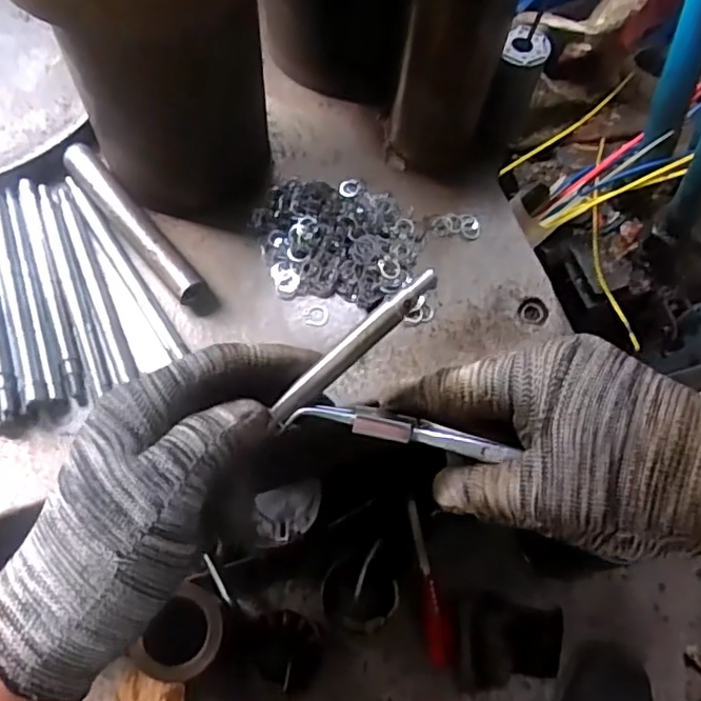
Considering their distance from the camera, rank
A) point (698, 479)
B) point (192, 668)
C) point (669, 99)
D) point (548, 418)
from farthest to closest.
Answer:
point (192, 668) > point (669, 99) > point (548, 418) > point (698, 479)

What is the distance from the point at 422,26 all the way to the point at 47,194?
0.266m

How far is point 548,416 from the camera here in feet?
0.848

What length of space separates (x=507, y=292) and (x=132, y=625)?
30.4 centimetres

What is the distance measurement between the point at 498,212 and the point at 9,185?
1.091ft

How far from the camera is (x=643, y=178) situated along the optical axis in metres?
0.528

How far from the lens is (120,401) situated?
10.30 inches

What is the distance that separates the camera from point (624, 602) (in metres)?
0.785

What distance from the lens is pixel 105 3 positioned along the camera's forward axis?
297 millimetres

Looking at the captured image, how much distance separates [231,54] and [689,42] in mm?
320

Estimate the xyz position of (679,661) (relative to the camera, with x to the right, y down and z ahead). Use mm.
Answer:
(381, 360, 757)

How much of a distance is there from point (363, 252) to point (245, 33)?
0.481ft

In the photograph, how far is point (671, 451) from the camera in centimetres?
23.7

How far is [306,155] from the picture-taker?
48.0 cm

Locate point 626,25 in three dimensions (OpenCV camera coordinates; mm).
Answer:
(247, -290, 584)

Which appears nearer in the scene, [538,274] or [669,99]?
[538,274]

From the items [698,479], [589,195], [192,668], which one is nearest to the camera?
[698,479]

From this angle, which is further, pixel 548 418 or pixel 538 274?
pixel 538 274

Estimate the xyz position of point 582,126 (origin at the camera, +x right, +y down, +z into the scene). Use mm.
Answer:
(224, -216, 630)

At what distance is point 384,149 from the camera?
0.482 m

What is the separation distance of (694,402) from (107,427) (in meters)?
0.226

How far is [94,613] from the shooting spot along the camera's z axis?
232mm

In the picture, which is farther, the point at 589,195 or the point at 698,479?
the point at 589,195
